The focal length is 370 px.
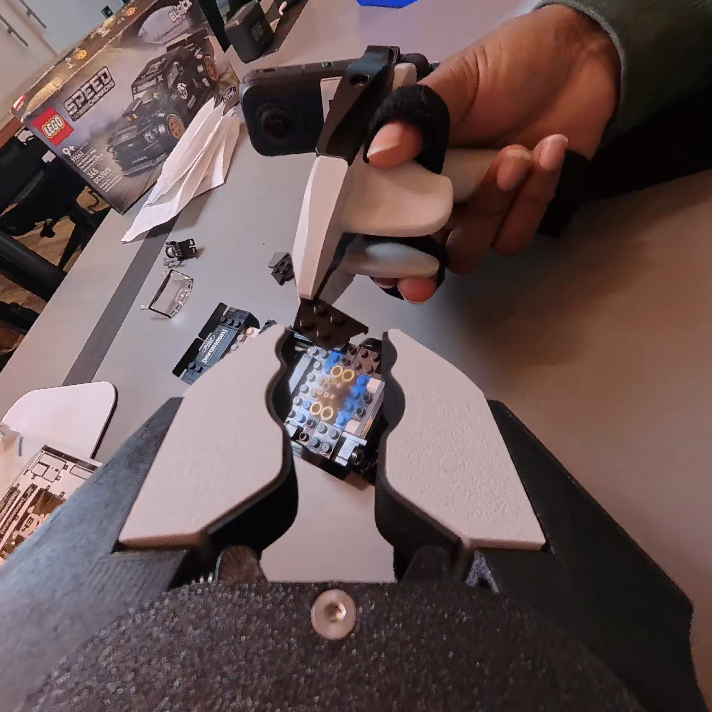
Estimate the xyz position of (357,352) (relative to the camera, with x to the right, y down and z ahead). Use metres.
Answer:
(0.000, -0.001, 0.215)

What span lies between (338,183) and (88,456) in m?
0.298

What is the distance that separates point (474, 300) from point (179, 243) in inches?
12.35

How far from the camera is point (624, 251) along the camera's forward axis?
21.0cm

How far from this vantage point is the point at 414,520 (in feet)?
0.223

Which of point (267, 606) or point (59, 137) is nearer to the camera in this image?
point (267, 606)

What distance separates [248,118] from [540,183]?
17.0cm

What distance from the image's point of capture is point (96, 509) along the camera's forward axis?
6.3cm

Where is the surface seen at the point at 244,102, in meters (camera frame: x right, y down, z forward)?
(-0.066, -0.148, 0.216)

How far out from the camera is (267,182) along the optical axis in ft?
1.329

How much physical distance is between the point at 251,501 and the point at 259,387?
34 mm

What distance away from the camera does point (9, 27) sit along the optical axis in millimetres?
3669

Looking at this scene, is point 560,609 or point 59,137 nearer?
point 560,609

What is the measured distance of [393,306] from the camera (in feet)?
0.828

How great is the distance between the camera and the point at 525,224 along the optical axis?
17.8 centimetres

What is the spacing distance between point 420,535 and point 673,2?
24.7 centimetres

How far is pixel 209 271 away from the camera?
36.3 centimetres

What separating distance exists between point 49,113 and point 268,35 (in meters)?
0.445

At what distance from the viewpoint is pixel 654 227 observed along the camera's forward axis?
21.0 centimetres

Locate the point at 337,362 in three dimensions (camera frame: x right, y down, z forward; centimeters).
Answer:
(-1.2, 0.4, 21.7)
